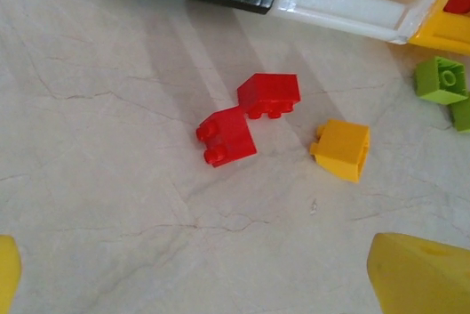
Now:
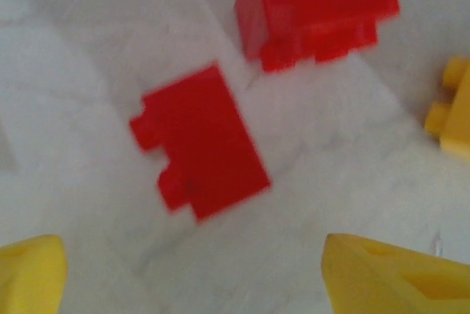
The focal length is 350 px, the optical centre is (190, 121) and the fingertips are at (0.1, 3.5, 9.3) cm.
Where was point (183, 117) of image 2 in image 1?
[227, 123]
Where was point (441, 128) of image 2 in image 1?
[315, 150]
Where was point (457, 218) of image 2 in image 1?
[322, 194]
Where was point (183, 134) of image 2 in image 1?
[226, 129]
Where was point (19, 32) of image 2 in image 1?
[143, 83]
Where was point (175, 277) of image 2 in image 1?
[202, 205]
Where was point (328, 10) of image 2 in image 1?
[277, 95]
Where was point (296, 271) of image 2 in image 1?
[255, 209]
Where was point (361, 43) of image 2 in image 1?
[287, 110]
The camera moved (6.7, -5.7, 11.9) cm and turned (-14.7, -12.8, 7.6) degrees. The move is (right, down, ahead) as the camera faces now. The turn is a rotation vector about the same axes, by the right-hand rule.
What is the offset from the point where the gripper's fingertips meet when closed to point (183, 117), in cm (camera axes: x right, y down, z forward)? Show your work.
In image 1: (227, 123)
Lens distortion: small
Corrected for the turn = (227, 123) rotated by (14.7, 12.8, -7.6) degrees = (306, 18)
Parallax in x = 306 - 183 = 123 px
Pixels from centre = 306 - 190 = 116 px
Depth = (focal length · move right - pixels from centre · move ahead) / parallax = (350 · 6.7 - 116 · 11.9) / 123 = (2345 - 1380.4) / 123 = 964.6 / 123 = 7.8 cm
Right of the camera = (x - centre x) · depth / focal length = (183 - 190) · 7.8 / 350 = -0.2 cm
Down from the camera = (y - centre y) · depth / focal length = (117 - 121) · 7.8 / 350 = -0.1 cm
Offset = (right, down, depth) - fingertips = (-0.2, -0.1, 7.8) - (0.1, 3.5, 9.3) = (-0.3, -3.6, -1.5) cm
If I closed now, would that point be between the fingertips? no
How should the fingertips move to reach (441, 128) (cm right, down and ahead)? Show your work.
In image 1: (315, 150)
Lens distortion: small
Corrected for the turn = (315, 150) rotated by (14.7, 12.8, -7.6) degrees = (413, 32)
Parallax in y = 32 - 128 = -96 px
Pixels from centre = 32 - 121 = -89 px
Depth = (focal length · move down - pixels from centre · move ahead) / parallax = (350 · (-5.7) - (-89) · 11.9) / (-96) = (-1995 - (-1059.1)) / (-96) = -935.9 / (-96) = 9.7 cm
Right of the camera = (x - centre x) · depth / focal length = (441 - 190) · 9.7 / 350 = 7.0 cm
Down from the camera = (y - centre y) · depth / focal length = (128 - 121) · 9.7 / 350 = 0.2 cm
Offset = (right, down, depth) - fingertips = (7.0, 0.2, 9.7) - (0.1, 3.5, 9.3) = (6.9, -3.3, 0.4) cm
If I closed now, would that point be between the fingertips? no
